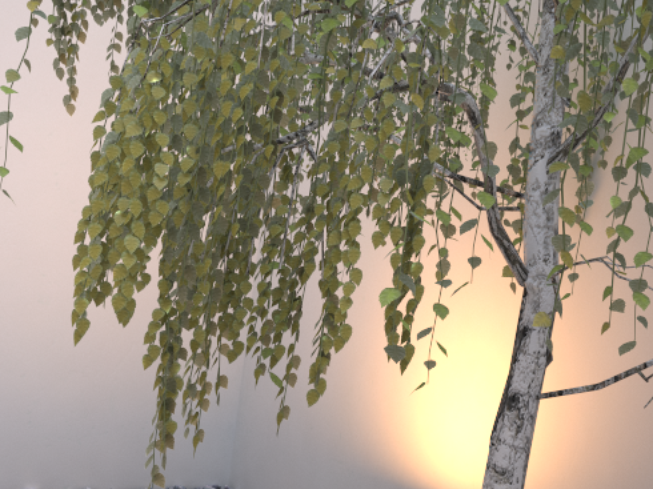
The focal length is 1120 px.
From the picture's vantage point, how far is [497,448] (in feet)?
8.09

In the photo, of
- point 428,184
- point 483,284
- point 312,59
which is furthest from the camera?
point 483,284

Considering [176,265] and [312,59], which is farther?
[312,59]

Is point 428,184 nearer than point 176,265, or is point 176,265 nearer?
point 428,184

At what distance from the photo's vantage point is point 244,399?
475cm

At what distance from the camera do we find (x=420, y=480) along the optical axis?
144 inches

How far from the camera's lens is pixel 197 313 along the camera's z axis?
1712 millimetres

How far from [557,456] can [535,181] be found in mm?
995

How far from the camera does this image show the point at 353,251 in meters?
1.56

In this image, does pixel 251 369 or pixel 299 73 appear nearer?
pixel 299 73

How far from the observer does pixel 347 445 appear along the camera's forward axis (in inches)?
159

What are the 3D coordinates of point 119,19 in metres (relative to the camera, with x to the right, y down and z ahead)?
(-0.43, -0.46, 2.55)

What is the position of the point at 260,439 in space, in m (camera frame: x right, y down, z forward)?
(-0.26, 0.79, 4.59)

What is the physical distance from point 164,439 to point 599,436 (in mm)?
1615

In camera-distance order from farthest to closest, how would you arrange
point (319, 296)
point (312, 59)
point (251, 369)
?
1. point (251, 369)
2. point (319, 296)
3. point (312, 59)

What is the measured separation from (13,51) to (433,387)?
192 cm

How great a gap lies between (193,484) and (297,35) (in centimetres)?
317

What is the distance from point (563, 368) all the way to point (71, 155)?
214 centimetres

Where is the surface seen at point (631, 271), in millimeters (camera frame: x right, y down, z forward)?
(810, 67, 2951)

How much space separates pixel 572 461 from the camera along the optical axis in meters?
3.05

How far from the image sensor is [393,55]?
5.17 feet

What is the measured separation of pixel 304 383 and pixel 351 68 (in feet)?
8.76

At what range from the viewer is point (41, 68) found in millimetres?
4333
